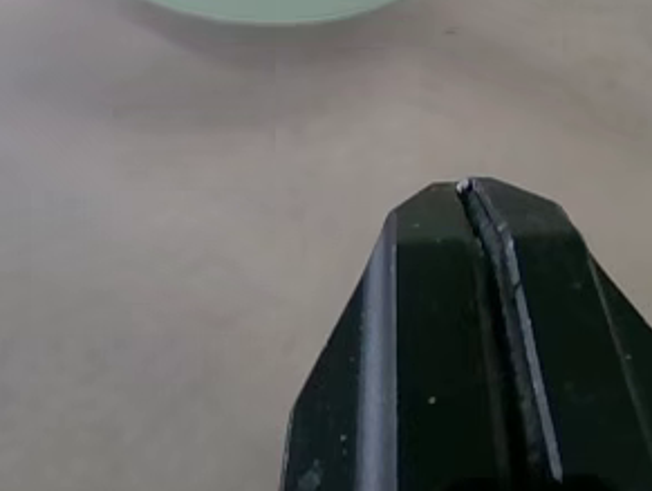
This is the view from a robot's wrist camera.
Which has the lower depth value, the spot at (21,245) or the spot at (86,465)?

Of the two, the spot at (21,245) and the spot at (86,465), the one nearest the camera is the spot at (86,465).

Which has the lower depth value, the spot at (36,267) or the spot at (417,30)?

Of the two, the spot at (36,267) and the spot at (417,30), the one nearest the camera is the spot at (36,267).

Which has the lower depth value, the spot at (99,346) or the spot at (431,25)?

Of the two, the spot at (99,346) and the spot at (431,25), the one nearest the camera is the spot at (99,346).

